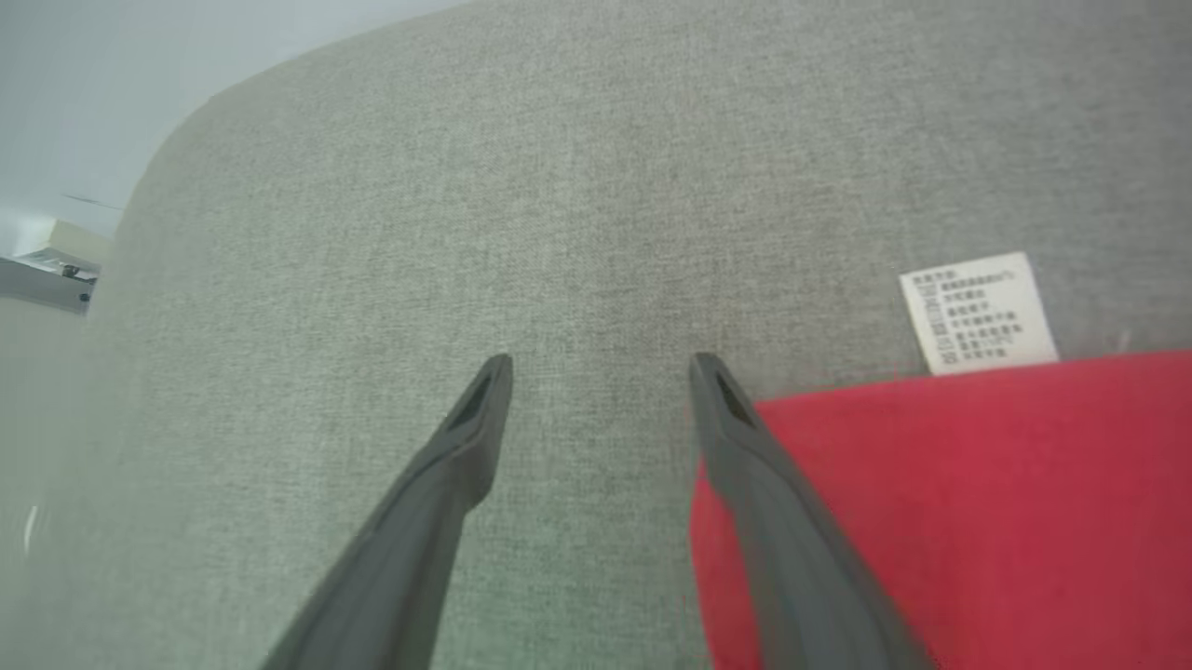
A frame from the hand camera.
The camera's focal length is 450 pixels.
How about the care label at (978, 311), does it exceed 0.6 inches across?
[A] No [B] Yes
[B]

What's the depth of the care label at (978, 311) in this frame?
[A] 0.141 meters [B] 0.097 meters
[B]

